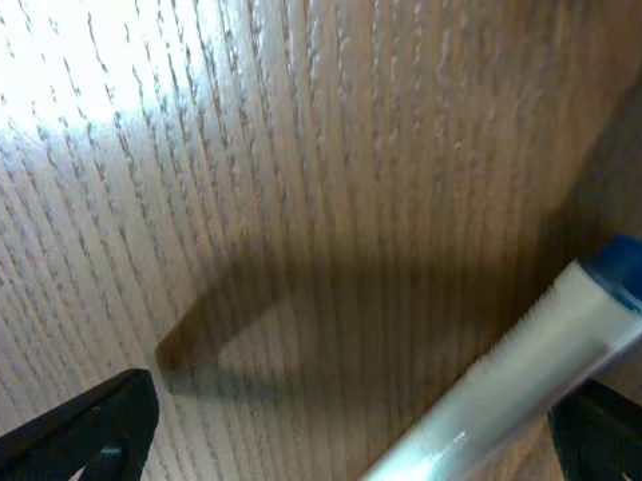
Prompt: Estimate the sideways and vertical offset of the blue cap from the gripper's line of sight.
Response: 5.1 centimeters to the right and 3.4 centimeters up.

